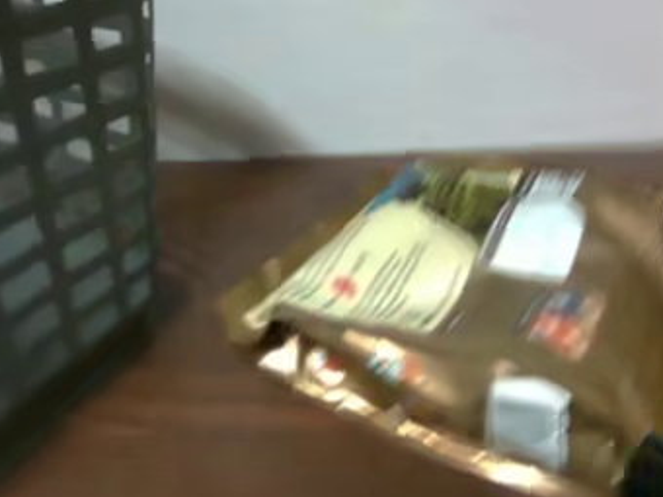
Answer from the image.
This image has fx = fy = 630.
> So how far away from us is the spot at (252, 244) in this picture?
19.0 inches
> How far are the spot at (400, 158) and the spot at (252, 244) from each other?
7.9 inches
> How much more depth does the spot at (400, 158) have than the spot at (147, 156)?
12.0 inches
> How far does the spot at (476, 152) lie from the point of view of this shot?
24.6 inches
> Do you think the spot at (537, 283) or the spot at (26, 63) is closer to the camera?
The spot at (26, 63)
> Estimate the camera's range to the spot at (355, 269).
14.0 inches
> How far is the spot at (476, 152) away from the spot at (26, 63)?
18.5 inches
